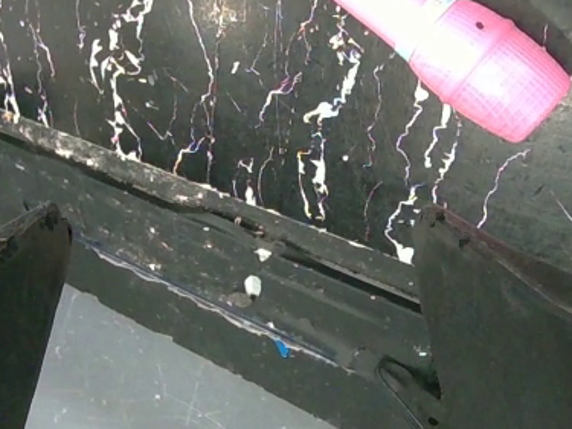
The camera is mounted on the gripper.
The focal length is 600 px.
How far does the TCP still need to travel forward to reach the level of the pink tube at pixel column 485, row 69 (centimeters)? 10.2
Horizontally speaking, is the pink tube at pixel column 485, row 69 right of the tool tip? Yes
